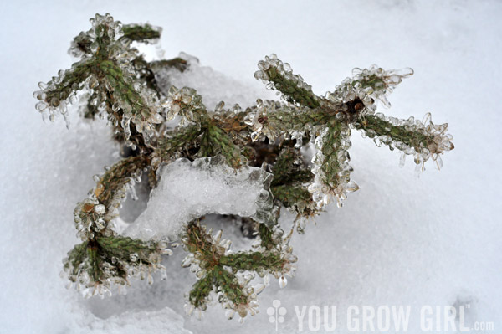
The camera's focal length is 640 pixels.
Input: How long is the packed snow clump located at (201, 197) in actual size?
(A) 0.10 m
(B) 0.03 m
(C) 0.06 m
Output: A
